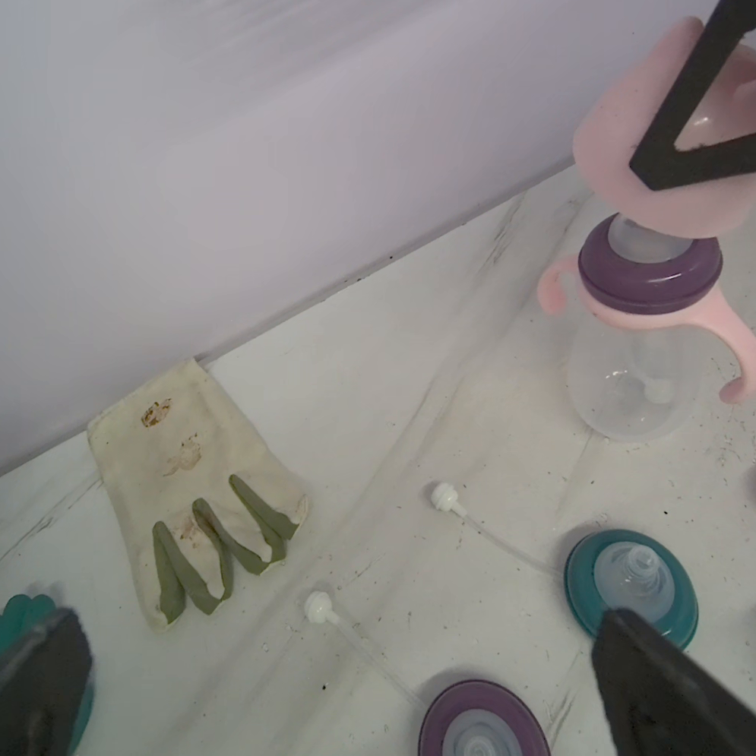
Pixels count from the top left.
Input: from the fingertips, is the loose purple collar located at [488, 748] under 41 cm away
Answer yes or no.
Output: yes
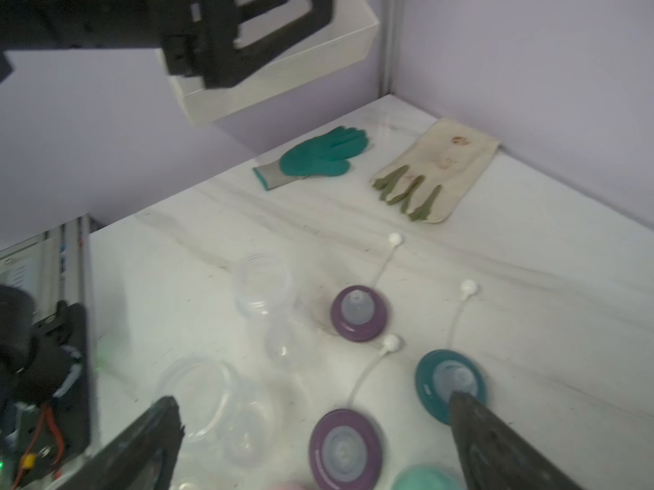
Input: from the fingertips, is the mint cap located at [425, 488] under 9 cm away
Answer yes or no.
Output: no
